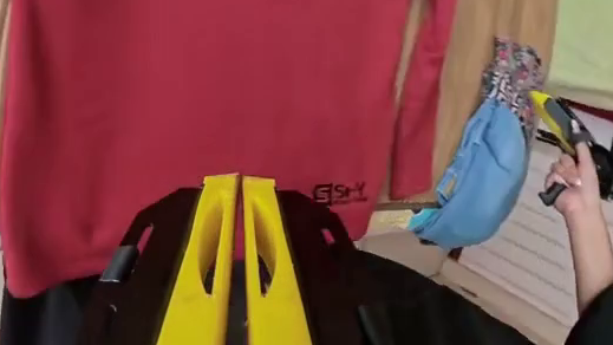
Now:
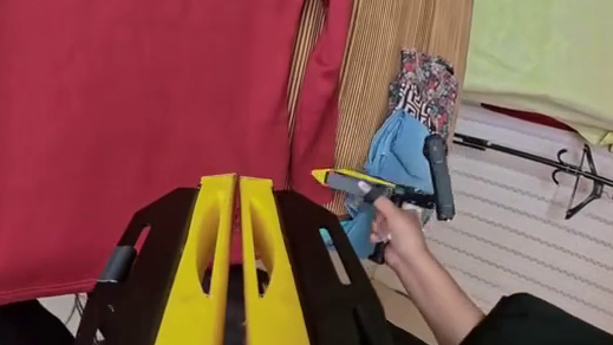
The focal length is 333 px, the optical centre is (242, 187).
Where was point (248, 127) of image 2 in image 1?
[362, 106]
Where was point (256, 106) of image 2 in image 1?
[370, 86]
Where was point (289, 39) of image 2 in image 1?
[401, 22]
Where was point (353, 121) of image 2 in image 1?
[451, 107]
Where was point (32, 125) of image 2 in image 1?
[163, 91]
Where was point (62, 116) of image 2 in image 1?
[192, 83]
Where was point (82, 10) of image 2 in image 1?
out of view
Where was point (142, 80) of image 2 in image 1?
[269, 53]
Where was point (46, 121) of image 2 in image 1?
[177, 87]
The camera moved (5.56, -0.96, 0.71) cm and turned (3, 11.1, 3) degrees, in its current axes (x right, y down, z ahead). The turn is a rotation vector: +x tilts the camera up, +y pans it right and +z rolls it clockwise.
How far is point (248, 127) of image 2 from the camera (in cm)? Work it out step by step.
Same point in image 1: (362, 106)
Lens distortion: too large to triangulate
Depth: about 39.6 cm
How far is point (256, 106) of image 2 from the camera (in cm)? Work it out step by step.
Same point in image 1: (370, 86)
Lens distortion: too large to triangulate
Depth: about 39.6 cm
